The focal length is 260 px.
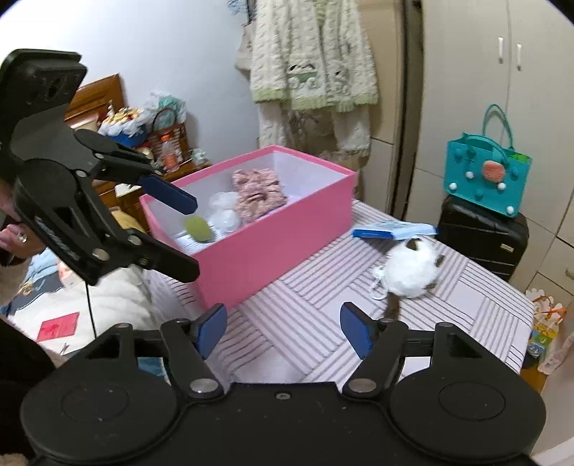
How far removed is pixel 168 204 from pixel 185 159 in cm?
110.3

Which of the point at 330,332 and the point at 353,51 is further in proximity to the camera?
the point at 353,51

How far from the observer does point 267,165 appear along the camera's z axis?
528 mm

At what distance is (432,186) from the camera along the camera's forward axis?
0.991m

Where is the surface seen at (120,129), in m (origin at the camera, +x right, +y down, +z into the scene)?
(-0.711, -0.526, 0.934)

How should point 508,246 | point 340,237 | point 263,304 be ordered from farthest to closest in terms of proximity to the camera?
point 508,246, point 340,237, point 263,304

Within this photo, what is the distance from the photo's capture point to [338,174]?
41.8 centimetres

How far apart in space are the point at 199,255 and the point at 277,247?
0.113 meters

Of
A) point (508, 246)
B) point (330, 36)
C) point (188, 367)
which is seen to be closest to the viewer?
point (188, 367)

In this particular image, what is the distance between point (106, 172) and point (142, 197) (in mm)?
229

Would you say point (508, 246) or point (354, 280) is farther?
point (508, 246)

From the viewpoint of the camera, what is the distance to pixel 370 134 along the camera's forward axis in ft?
4.037

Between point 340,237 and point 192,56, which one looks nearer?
point 340,237

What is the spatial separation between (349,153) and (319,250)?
97.5cm

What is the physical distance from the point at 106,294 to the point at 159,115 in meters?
0.910

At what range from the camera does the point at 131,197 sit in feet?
3.364

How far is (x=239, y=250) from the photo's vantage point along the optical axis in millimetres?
306

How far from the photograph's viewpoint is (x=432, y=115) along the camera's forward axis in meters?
0.832

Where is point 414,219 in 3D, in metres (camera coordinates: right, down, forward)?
(0.618, -0.140, 1.143)

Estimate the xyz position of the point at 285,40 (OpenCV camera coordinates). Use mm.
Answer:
(10, -770, 764)

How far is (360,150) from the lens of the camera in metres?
1.251

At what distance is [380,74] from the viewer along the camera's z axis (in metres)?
0.986

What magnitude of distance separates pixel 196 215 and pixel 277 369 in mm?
315
